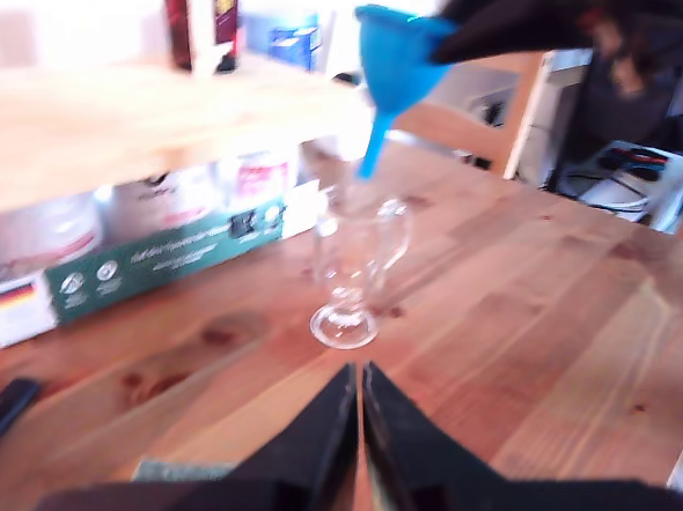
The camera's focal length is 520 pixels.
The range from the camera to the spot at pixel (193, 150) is 38.9cm.
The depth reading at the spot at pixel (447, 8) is 29.6cm.
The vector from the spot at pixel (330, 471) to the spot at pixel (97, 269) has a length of 38.3cm.
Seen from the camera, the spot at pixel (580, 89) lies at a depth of 134.1cm.
